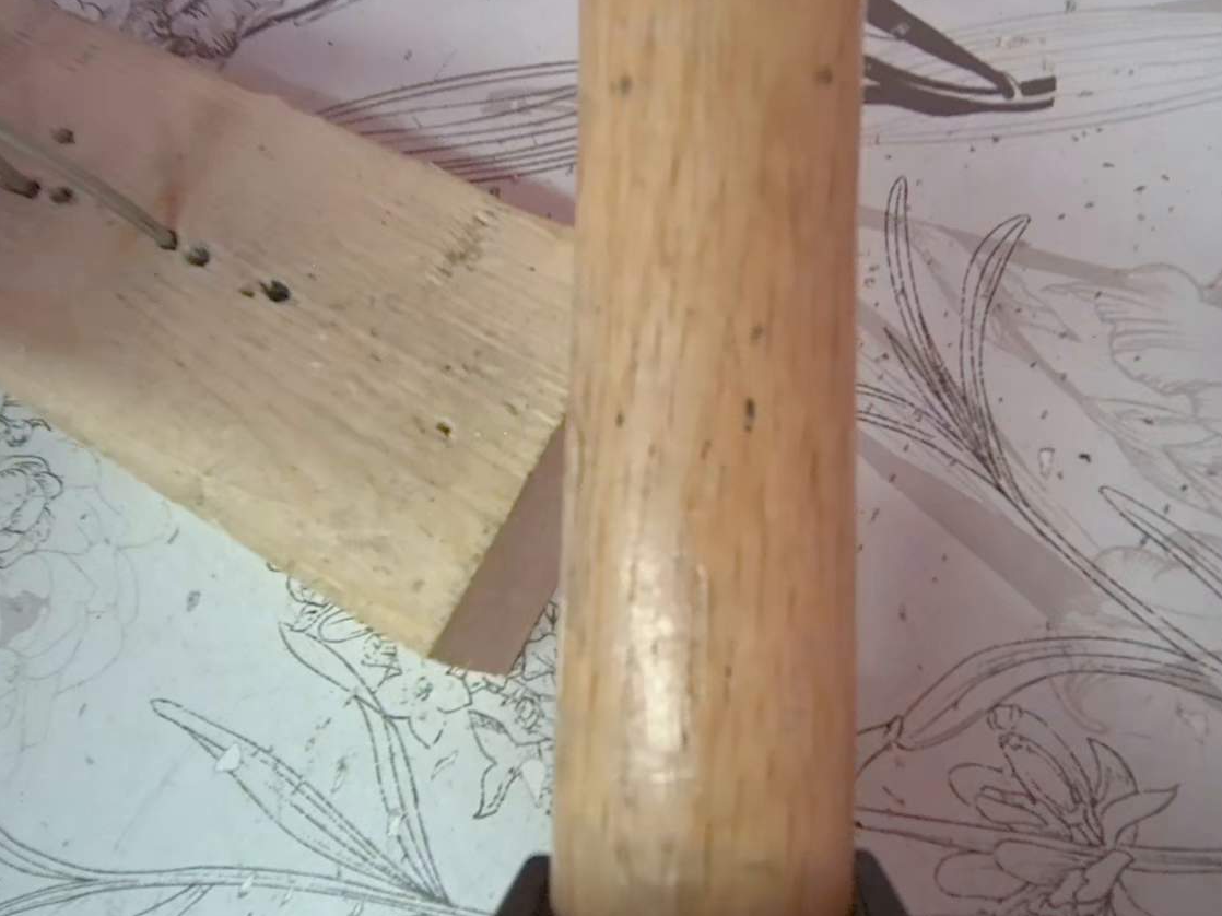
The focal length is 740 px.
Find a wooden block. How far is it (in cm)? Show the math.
Pixel: (331, 385)
Endpoints: (121, 463), (332, 127)
Size in pixels = √((332 − 121)² + (463 − 127)²) = 397 px
Real size ≈ 7.8 cm
Depth = focal length × real size ÷ size in pixels = 740 × 7.8 ÷ 397 = 14.5 cm
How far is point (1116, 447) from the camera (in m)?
0.162
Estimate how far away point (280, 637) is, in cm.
17.1
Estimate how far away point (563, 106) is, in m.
0.207
